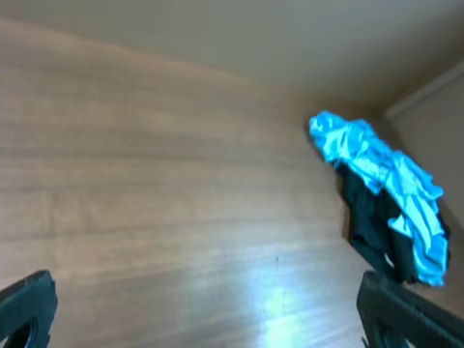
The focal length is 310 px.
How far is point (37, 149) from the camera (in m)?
0.36
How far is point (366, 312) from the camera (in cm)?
9.1
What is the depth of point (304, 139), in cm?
65.8
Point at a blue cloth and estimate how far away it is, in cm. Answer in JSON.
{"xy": [349, 144], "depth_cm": 65.5}
